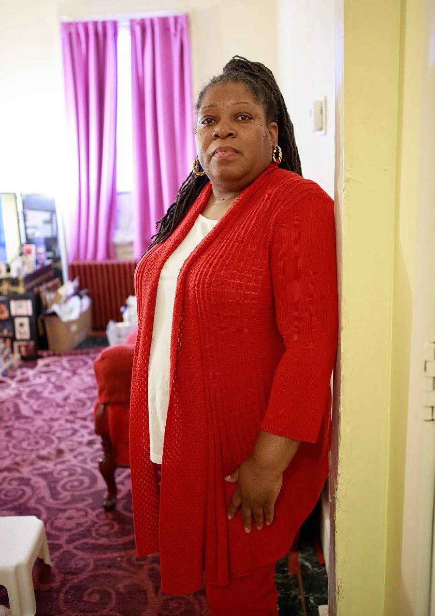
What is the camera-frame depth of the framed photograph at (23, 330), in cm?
422.7
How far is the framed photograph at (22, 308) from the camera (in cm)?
419.5
